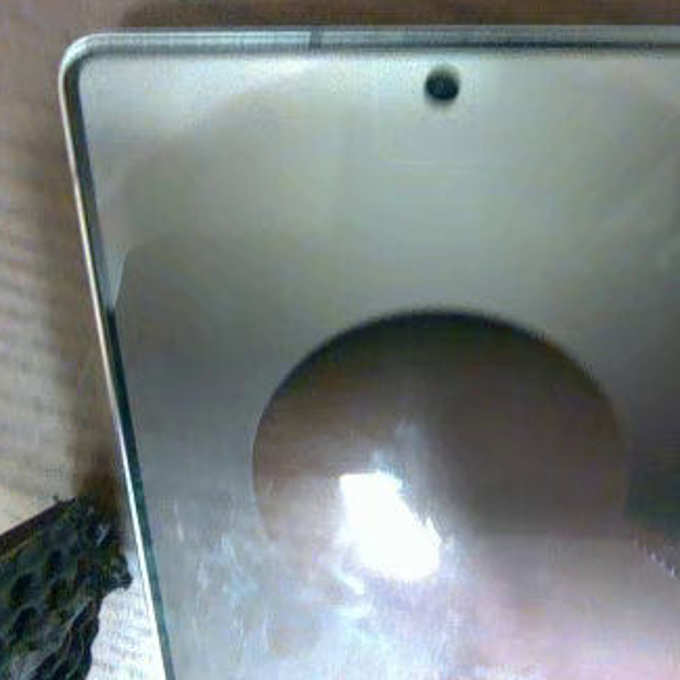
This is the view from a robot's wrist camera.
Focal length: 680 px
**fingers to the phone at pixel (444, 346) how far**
3.1 centimetres

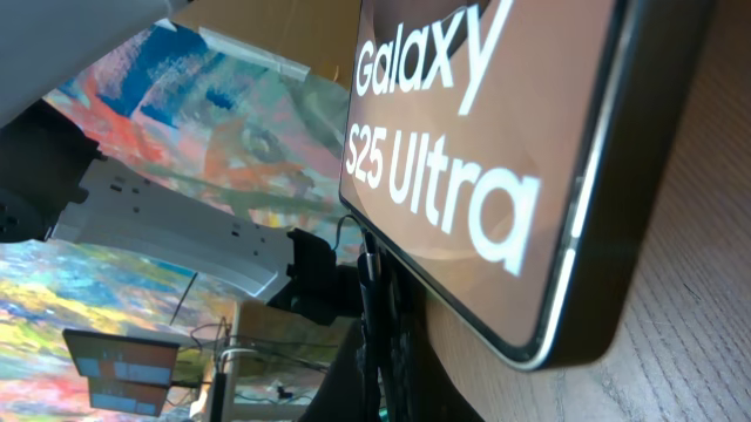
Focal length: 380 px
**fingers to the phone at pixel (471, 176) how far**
6.1 centimetres

